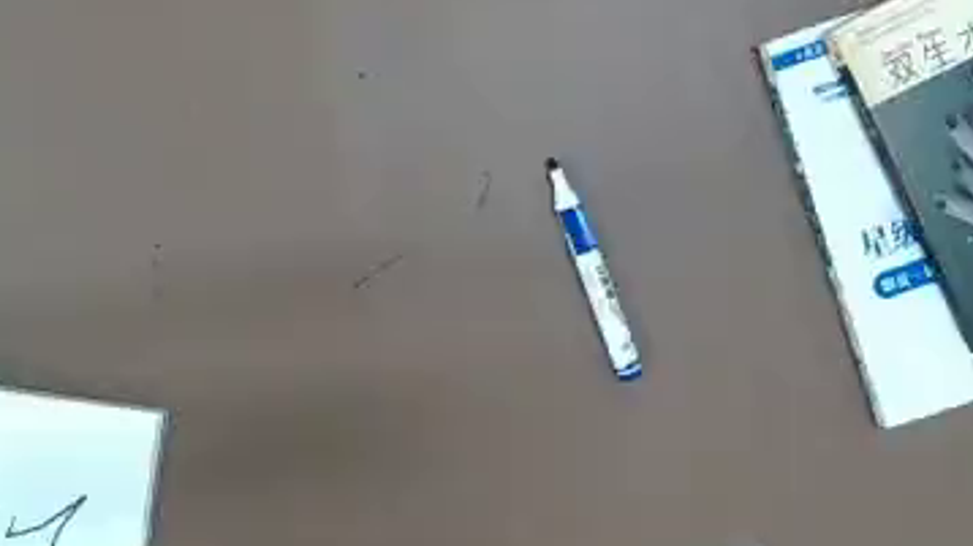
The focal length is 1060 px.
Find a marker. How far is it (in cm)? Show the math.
Location: (593, 273)
Opposite edges: (551, 159), (632, 378)
Apparent size = sqrt((632 - 551)**2 + (378 - 159)**2) = 233 px
Physical size ~ 13.7 cm
Distance = focal length * physical size / apparent size = 1060 * 13.7 / 233 = 62.3 cm
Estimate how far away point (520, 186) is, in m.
0.617
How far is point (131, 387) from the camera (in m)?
0.620
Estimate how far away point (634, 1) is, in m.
0.613
